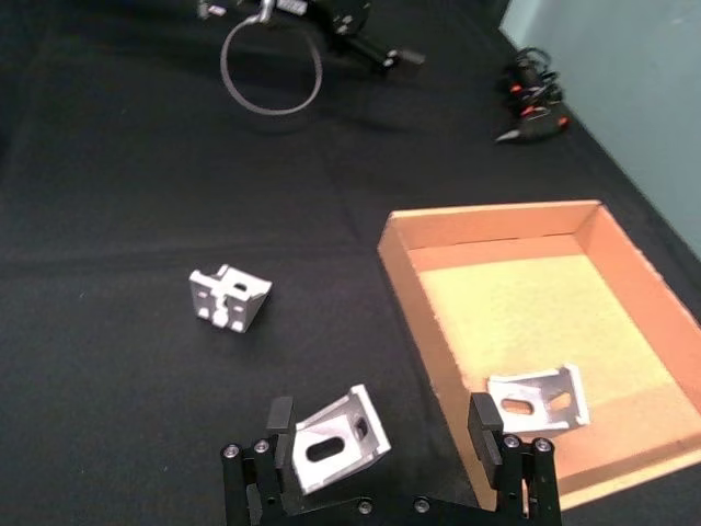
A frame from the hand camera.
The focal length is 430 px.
Q1. If you measured from the camera, would pixel (474, 103) or pixel (440, 334) be closer?
A1. The nearer one is pixel (440, 334).

Q2. At what distance from the camera does pixel (487, 448) appear?
A2. Close to 13.9 cm.

Q3. Which of pixel (248, 443) and pixel (561, 453) is the camera farther from?
A3. Pixel (561, 453) is deeper.

Q4. Is it pixel (55, 42) or pixel (620, 105) that's farther from the camera?
A4. Pixel (620, 105) is more distant.

Q5. Now find how far pixel (487, 448) is from pixel (474, 103).
A5. Approximately 45.7 cm.

